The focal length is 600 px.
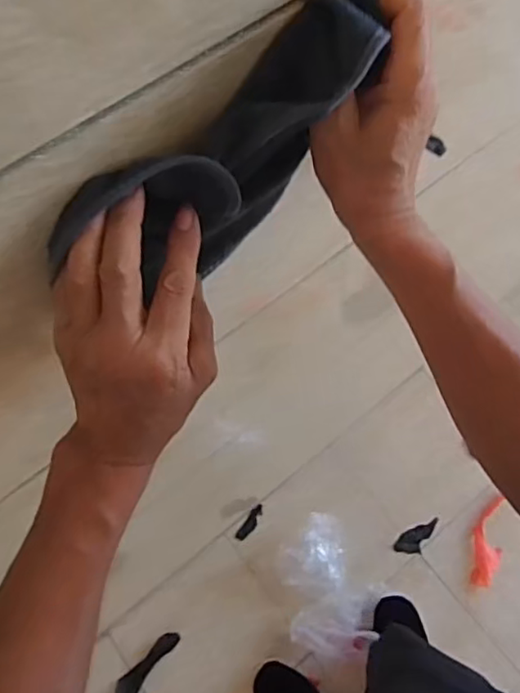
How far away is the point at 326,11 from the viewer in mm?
297

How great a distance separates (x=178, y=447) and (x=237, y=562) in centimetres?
25.7

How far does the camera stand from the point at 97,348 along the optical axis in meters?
0.33

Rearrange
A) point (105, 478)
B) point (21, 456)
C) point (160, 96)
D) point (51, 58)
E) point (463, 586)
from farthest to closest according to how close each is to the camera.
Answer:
point (463, 586), point (21, 456), point (105, 478), point (160, 96), point (51, 58)

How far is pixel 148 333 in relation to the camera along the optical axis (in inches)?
12.68

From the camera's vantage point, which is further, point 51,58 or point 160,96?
point 160,96

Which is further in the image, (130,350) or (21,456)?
(21,456)

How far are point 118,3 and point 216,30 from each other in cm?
5.7

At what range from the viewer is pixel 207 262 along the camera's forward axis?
39.0 centimetres

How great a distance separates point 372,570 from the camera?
122.7 cm

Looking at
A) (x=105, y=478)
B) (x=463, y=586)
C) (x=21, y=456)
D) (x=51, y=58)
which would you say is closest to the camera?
(x=51, y=58)

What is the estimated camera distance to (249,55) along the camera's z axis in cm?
31.3

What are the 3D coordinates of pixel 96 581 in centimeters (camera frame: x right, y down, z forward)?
(-8.9, 12.9, 34.5)

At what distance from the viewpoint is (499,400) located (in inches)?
12.97

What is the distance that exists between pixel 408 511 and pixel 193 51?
1.13m

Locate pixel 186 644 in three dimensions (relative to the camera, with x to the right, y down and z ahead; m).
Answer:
(-0.135, 0.552, 1.159)

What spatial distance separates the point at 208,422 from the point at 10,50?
1.08 m

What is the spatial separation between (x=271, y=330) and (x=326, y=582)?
1.686 ft

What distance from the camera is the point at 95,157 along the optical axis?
304 millimetres

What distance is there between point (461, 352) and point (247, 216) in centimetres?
15.5

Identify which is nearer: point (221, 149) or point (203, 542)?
point (221, 149)

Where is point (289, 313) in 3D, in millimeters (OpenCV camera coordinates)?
(64, -73, 1305)

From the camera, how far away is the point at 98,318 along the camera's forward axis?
1.047 feet
